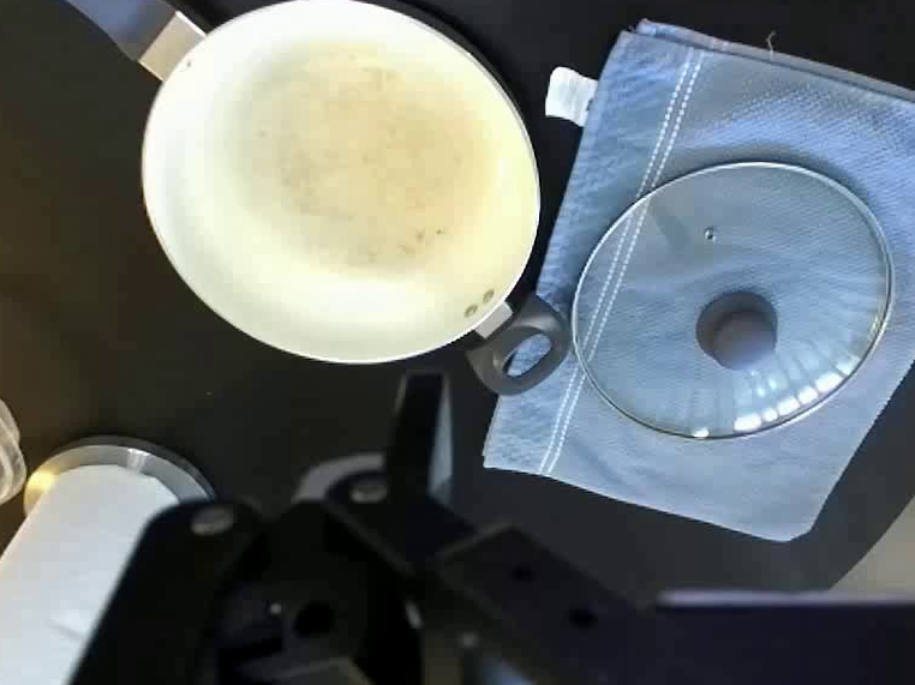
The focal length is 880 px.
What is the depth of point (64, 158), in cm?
64.8
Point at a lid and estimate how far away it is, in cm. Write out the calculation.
Position in the image: (731, 299)
Opposite edges: (575, 300), (890, 300)
Apparent size = 890 - 575 = 315 px
Physical size: about 26.1 cm
Depth = focal length * physical size / apparent size = 880 * 26.1 / 315 = 72.9 cm
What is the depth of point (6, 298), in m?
0.705
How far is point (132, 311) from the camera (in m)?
0.717
